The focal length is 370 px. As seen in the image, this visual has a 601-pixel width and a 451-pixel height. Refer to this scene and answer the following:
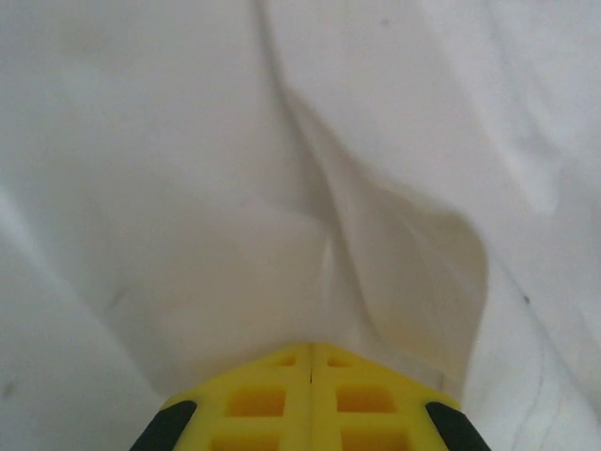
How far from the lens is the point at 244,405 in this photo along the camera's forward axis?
0.071 metres

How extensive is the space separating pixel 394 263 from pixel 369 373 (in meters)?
0.038

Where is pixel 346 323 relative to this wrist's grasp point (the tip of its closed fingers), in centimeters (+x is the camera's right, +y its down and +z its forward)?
(1.0, -0.8, 0.8)

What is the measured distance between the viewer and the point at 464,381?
4.25 inches

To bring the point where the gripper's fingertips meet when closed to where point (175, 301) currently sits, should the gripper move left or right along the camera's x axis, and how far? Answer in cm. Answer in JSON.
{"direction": "left", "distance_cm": 3.2}

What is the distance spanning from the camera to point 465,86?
12.3 cm

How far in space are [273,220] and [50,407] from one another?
6.3cm

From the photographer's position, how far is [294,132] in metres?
0.100

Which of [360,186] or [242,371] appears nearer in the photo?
[242,371]

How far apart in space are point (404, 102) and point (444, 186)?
1.15 inches

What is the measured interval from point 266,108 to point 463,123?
0.068 m

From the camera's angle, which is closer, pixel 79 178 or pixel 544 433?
pixel 79 178

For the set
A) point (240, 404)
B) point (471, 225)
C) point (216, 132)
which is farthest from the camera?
point (471, 225)

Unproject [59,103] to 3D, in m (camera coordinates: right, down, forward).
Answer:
(-0.054, -0.027, 0.080)

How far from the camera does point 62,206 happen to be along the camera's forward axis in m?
0.079

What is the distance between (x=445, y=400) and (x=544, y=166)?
0.109 m

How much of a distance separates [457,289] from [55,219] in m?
0.106

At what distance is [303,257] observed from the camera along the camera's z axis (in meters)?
0.099

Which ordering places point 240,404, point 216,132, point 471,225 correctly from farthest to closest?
point 471,225 > point 216,132 > point 240,404

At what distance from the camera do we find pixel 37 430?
0.249ft

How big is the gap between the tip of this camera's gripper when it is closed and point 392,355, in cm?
2.6

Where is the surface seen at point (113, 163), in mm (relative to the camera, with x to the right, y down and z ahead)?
(-44, -14, 84)

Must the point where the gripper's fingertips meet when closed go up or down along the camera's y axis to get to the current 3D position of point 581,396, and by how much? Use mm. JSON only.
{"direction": "down", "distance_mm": 25}

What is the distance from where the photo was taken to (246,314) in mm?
93

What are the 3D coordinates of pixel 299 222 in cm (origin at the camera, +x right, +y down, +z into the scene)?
(-0.2, -0.1, 9.9)

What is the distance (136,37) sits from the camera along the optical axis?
3.41 inches

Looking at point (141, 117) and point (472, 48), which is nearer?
point (141, 117)
